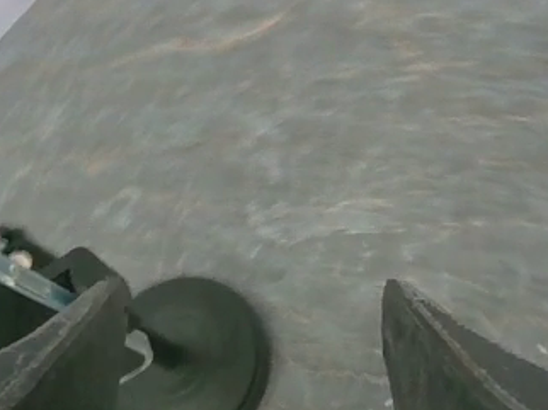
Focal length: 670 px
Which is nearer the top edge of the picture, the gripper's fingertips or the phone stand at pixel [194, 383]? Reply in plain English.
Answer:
The gripper's fingertips are nearer the top of the picture than the phone stand at pixel [194, 383].
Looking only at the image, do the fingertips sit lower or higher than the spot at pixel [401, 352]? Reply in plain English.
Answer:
The fingertips are higher in the image.
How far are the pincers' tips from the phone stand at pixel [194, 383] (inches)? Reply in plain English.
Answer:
That's about 10.7 in.
